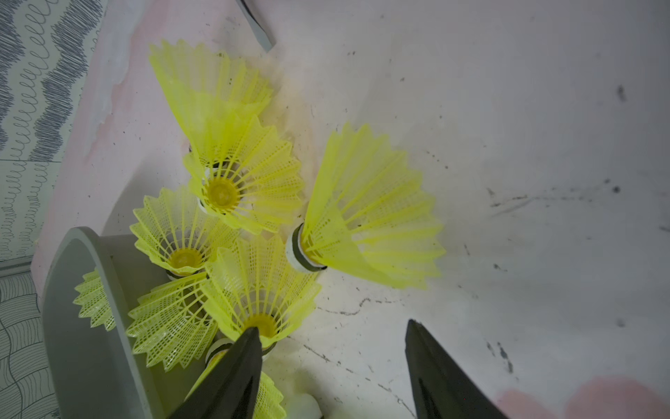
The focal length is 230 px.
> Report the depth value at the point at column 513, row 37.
around 9.3cm
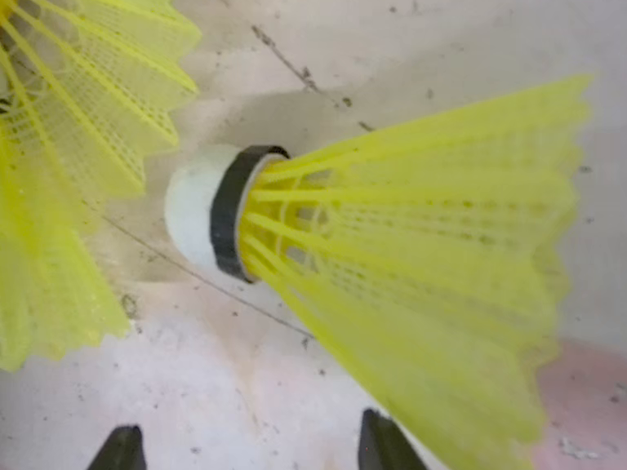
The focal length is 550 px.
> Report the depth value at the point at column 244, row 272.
around 11.3cm
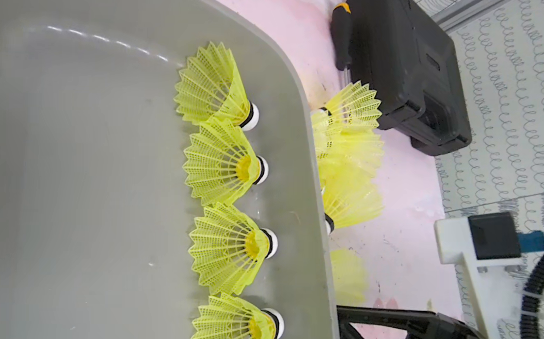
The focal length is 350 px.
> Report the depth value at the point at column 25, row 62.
around 20.6cm
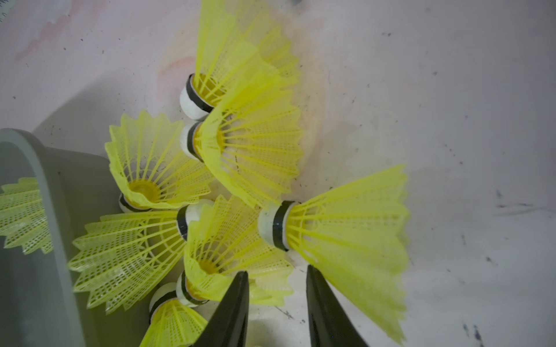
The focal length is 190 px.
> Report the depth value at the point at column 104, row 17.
around 19.1cm
